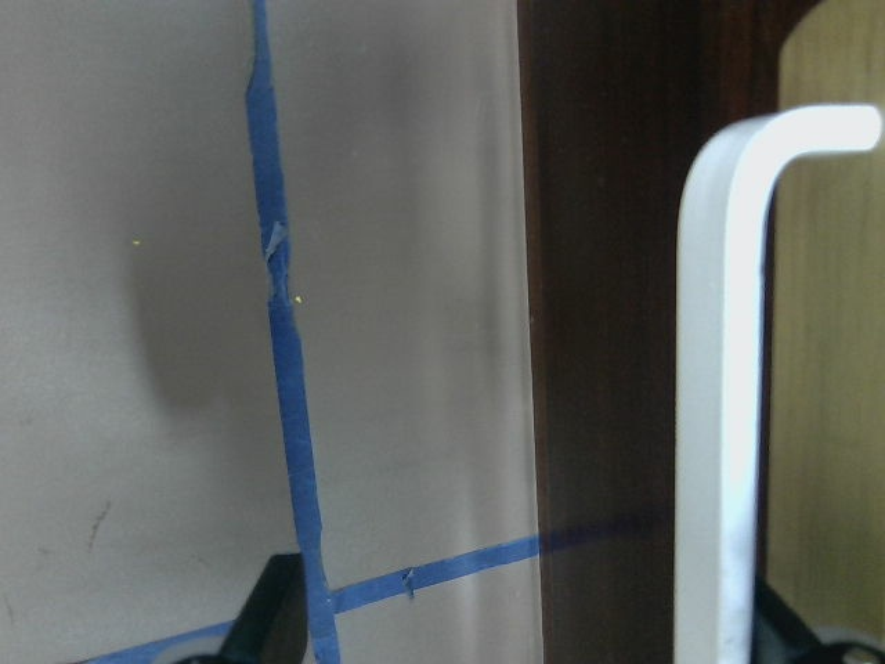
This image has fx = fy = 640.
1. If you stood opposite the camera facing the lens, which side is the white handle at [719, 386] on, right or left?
left
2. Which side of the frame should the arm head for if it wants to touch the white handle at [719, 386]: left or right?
right
